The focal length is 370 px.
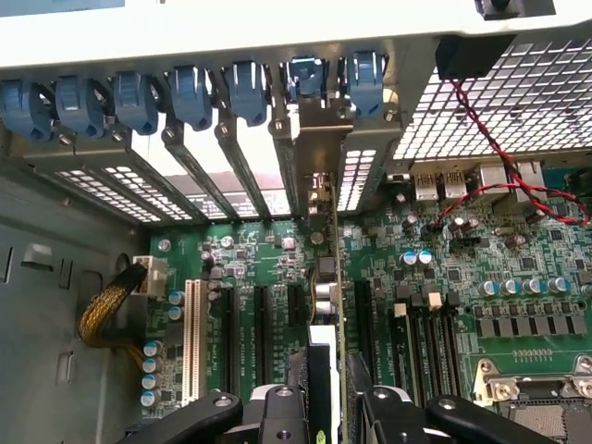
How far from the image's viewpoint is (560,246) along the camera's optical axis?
224mm

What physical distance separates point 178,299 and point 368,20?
0.612 feet

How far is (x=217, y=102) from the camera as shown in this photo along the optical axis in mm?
132

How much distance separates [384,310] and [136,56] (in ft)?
0.603

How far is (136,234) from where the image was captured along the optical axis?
0.768ft

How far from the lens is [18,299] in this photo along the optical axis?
0.466 ft

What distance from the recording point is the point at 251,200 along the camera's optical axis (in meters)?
0.202

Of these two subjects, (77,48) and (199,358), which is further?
(199,358)

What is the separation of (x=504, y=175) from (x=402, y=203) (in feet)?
0.195

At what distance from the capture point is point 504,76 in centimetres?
13.7

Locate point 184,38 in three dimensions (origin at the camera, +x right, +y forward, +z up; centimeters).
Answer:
(-3.0, 9.7, 5.1)

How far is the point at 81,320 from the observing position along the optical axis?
0.537 ft

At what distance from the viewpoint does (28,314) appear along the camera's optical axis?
146 millimetres

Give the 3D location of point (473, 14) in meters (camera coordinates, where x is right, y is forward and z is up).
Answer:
(0.047, 0.094, 0.056)

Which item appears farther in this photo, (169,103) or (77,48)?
(169,103)

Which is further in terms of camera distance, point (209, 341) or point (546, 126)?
point (209, 341)

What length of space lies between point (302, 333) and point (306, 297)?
22 mm
